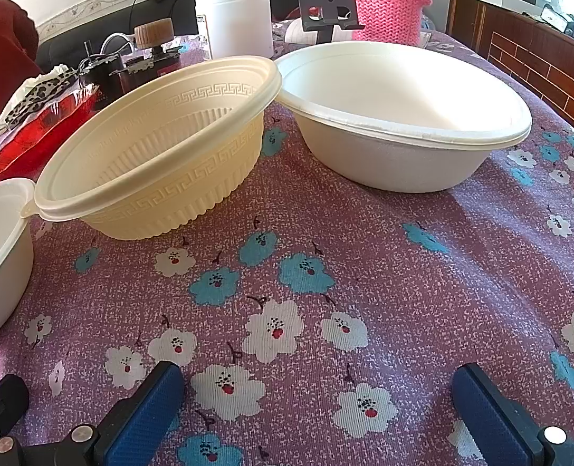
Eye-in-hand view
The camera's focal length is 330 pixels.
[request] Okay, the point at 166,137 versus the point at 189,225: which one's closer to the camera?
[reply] point at 189,225
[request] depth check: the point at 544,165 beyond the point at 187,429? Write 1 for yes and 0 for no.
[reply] 1
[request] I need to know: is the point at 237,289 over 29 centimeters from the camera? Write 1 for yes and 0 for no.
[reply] 0
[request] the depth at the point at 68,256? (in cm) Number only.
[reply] 15.9
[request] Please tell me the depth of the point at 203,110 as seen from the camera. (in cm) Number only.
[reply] 19.7
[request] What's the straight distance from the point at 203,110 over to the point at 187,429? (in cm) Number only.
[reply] 18.0
